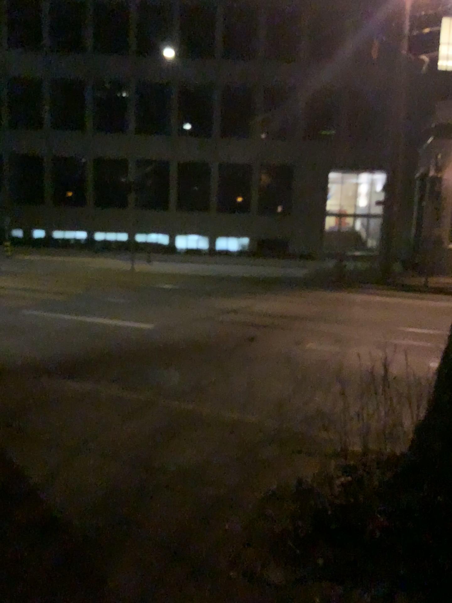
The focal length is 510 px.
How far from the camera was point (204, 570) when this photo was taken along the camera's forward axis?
2.17 m

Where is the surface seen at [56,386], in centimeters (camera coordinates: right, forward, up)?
(-164, 494, -89)

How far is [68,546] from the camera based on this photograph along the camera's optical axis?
2.33m

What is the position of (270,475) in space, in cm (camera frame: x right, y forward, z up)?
(27, 303, -108)

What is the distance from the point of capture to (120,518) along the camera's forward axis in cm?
254

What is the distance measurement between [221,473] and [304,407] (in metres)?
1.81

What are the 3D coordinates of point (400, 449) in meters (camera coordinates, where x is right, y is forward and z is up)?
(0.97, 2.82, -0.86)

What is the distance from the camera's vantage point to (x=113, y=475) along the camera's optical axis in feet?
9.80

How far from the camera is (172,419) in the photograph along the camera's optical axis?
163 inches

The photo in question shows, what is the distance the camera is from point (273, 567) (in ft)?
7.06

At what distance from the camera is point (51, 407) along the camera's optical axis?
14.1 ft

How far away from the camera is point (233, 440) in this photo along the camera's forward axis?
12.1 ft

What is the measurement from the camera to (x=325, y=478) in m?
2.81

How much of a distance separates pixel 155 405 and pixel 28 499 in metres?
1.87
